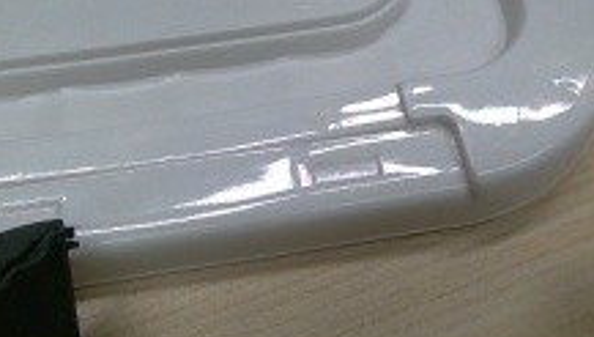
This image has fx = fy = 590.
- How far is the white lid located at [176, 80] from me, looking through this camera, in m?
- Estimated at 0.117 meters.
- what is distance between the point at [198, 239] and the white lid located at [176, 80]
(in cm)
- It's about 3.5 centimeters.
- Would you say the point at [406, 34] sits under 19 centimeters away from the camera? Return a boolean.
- true
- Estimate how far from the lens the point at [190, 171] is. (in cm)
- It's about 10.2 centimeters away.
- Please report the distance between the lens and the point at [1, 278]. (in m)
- About 0.071 meters.
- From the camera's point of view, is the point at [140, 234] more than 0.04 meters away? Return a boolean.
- true
